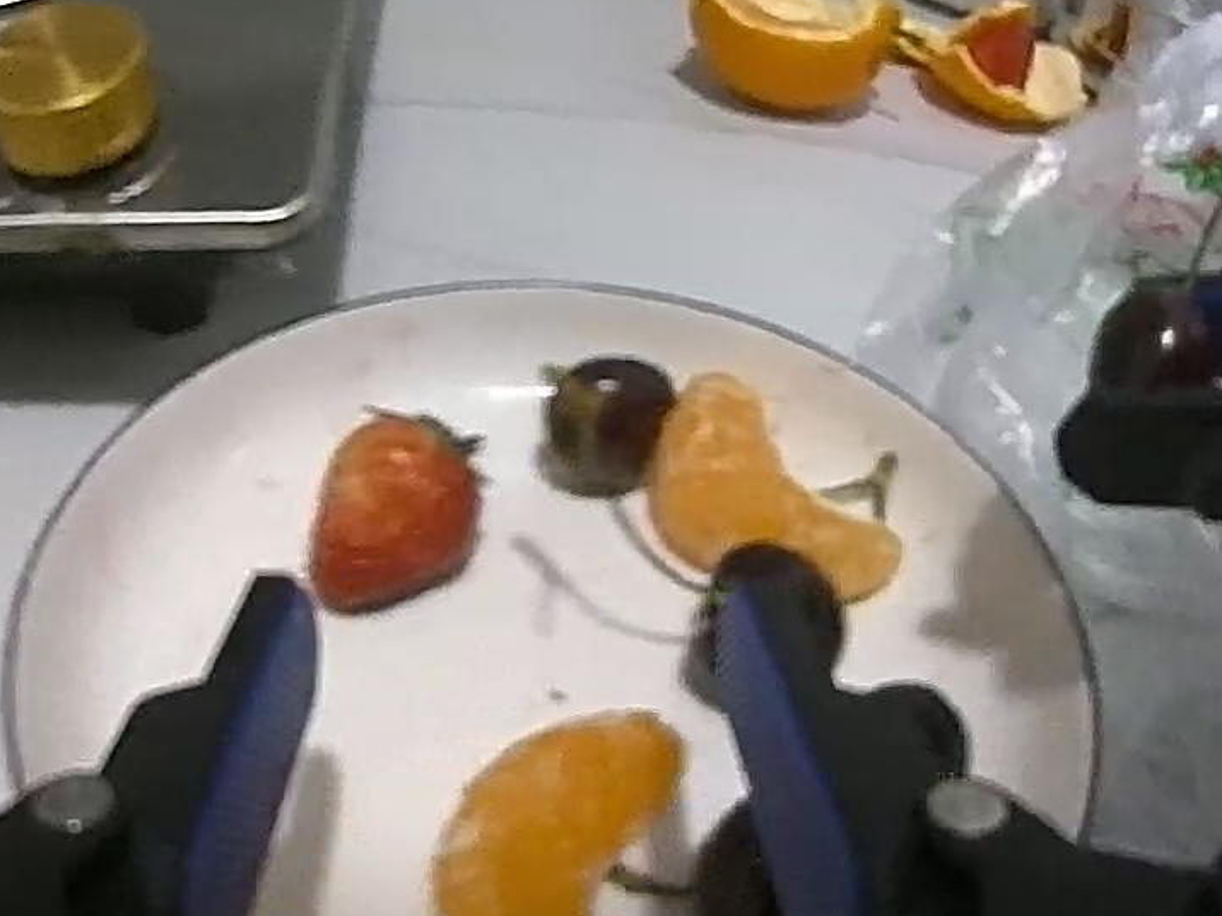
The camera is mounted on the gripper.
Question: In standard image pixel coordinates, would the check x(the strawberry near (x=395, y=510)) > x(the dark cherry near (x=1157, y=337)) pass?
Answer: no

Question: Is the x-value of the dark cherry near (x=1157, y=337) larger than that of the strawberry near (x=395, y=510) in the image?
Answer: yes

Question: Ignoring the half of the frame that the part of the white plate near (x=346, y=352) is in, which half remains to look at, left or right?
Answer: right

